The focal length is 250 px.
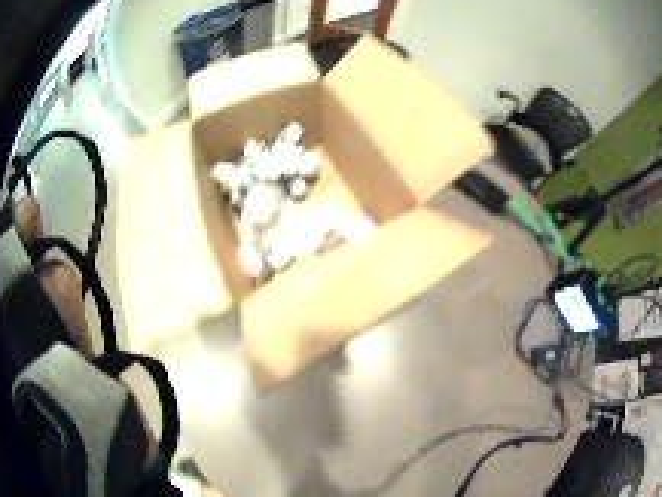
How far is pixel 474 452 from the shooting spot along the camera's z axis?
24.8cm

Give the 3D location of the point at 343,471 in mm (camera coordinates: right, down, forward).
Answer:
(-4, 285, 239)

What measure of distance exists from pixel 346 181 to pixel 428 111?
183mm

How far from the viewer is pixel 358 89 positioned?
25.2 centimetres

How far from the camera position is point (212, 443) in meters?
0.24

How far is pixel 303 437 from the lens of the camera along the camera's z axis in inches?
10.19

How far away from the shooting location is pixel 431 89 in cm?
19.1

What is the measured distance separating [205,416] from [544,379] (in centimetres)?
56.9

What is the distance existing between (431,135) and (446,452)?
1.353 feet

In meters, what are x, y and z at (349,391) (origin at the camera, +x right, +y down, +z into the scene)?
(0.016, 0.187, 0.294)

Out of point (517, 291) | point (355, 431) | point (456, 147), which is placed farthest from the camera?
point (517, 291)

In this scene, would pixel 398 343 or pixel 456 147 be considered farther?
pixel 398 343

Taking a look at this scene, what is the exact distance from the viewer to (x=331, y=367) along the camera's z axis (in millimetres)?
307

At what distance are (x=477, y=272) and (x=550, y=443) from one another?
0.40 metres

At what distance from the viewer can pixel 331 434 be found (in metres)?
0.26

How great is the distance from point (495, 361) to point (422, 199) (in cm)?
31.3

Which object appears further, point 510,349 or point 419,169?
point 510,349

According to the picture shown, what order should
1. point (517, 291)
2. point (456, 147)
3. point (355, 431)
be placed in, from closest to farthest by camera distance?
1. point (456, 147)
2. point (355, 431)
3. point (517, 291)

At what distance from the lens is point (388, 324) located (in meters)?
0.34

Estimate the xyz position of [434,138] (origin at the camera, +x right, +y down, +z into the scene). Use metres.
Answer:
(0.091, -0.103, 0.203)

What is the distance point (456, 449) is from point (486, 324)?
0.22m

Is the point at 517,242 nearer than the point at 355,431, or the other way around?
the point at 355,431

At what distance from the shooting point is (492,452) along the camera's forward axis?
24.6 centimetres
